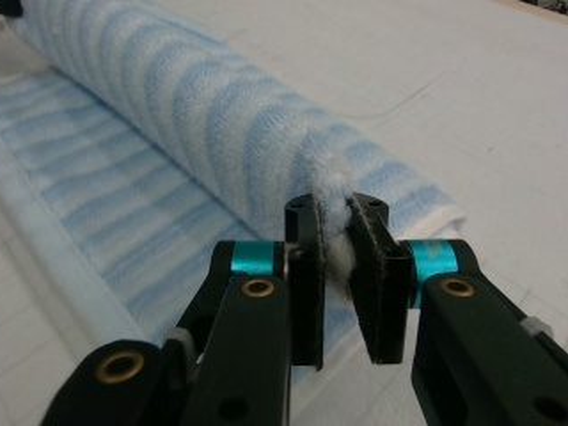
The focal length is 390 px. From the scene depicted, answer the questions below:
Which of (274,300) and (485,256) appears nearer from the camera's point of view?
(274,300)

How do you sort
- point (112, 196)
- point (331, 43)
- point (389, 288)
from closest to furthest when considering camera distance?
1. point (389, 288)
2. point (112, 196)
3. point (331, 43)

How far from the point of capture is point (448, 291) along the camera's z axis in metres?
0.066

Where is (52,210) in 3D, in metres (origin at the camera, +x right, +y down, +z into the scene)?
(-0.110, -0.001, 0.184)

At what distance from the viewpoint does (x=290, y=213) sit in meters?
0.092

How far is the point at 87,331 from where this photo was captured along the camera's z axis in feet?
0.474

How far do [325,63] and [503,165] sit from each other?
0.137 m

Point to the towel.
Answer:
(183, 114)

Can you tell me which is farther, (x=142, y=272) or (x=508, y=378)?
(x=142, y=272)

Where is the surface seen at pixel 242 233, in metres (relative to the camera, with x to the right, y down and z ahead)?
(-0.019, 0.009, 0.175)

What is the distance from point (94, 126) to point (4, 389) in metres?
0.145

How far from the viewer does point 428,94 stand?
24.4cm

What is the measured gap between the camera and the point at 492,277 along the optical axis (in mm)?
159

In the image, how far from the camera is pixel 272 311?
6.2cm

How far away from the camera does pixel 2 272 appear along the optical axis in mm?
164

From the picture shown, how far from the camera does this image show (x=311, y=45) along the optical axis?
11.33 inches

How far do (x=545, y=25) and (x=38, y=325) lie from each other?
397mm

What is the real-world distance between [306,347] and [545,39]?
0.331 metres
